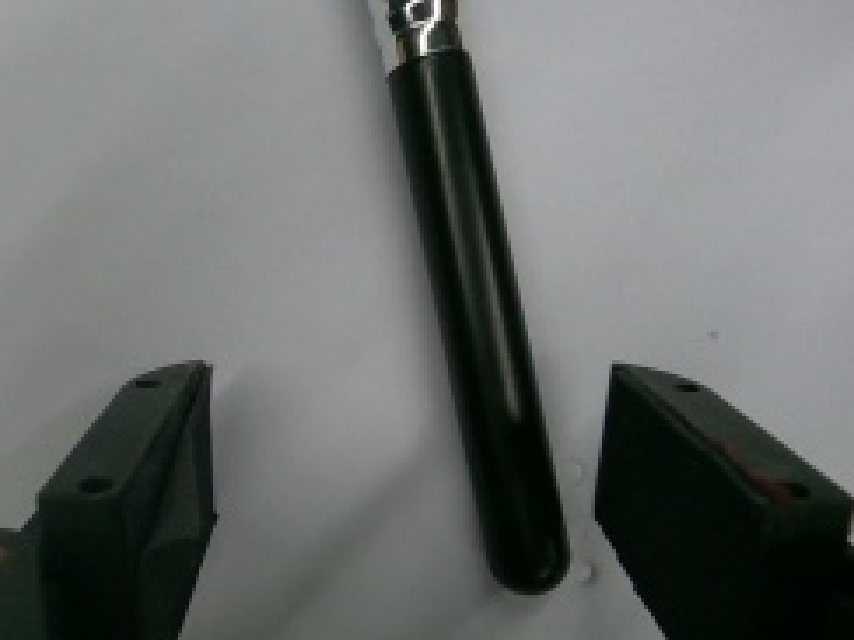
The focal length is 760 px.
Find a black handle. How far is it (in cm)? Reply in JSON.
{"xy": [432, 85], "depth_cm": 10.0}
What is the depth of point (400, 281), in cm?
11.1
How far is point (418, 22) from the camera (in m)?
0.101
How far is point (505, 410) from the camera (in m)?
0.102
